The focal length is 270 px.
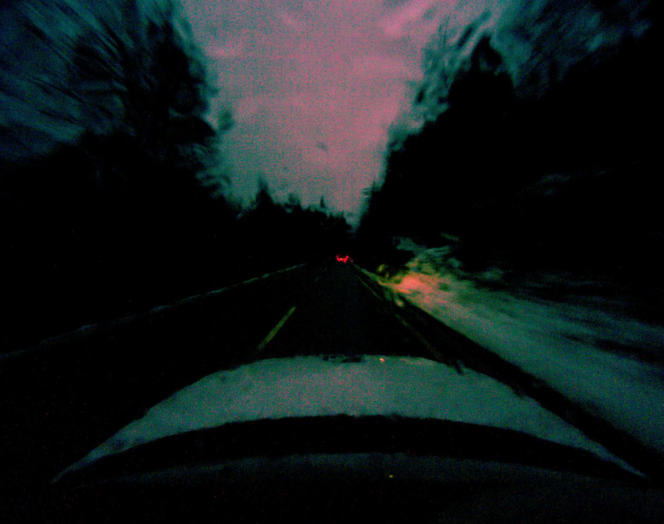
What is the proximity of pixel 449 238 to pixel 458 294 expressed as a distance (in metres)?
8.73

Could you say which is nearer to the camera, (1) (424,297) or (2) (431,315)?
(2) (431,315)

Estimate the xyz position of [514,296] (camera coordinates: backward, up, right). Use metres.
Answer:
(-6.41, -0.82, 4.47)

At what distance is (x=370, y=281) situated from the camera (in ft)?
54.3

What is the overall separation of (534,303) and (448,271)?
5.85 meters

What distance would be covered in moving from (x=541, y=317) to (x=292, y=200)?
60.1 meters

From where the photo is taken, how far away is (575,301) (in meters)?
4.89

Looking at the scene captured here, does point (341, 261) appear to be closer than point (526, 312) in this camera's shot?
No

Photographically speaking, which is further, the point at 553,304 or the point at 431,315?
the point at 431,315

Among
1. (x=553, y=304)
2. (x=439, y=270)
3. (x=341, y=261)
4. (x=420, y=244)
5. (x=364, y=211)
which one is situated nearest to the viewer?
(x=553, y=304)

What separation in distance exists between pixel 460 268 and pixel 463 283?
159 centimetres

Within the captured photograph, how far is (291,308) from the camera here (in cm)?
800

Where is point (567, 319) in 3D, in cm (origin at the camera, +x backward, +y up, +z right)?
(-467, -100, 420)

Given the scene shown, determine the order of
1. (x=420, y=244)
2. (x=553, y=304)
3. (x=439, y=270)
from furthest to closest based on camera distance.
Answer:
(x=420, y=244) → (x=439, y=270) → (x=553, y=304)

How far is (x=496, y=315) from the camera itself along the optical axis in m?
6.06

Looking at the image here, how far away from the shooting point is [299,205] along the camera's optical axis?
61.1m

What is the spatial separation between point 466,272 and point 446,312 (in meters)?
3.97

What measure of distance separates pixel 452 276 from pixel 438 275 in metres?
1.30

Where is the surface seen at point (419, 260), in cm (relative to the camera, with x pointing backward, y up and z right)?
(-1371, 12, 454)

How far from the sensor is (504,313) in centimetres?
588

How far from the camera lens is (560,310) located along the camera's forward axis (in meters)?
4.95

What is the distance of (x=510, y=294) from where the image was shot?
6620 mm

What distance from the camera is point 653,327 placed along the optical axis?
3.49 metres
